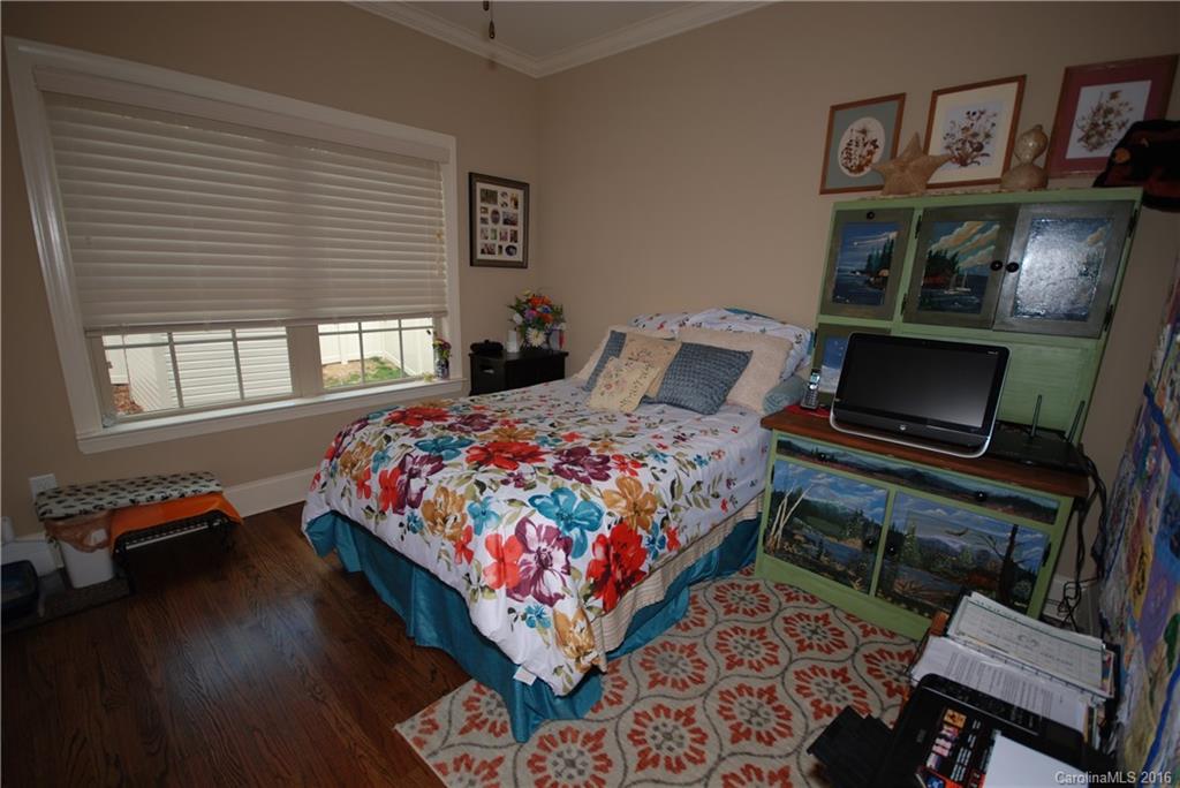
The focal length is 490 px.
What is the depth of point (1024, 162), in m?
1.860
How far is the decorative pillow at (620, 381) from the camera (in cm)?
255.3
